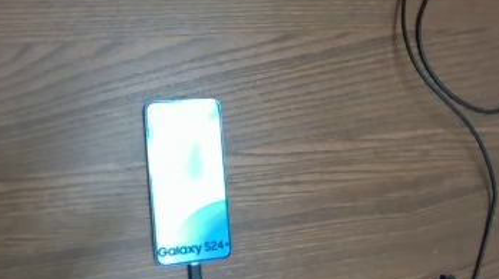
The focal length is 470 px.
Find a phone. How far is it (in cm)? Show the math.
Location: (184, 122)
Opposite edges: (181, 100), (193, 263)
Apparent size = sqrt((193 - 181)^2 + (263 - 100)^2) = 163 px
Actual size: about 15.8 cm
Depth = focal length * actual size / apparent size = 470 * 15.8 / 163 = 45.6 cm
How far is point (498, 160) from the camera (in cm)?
57.1
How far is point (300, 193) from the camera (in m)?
0.49
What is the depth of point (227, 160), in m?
0.47
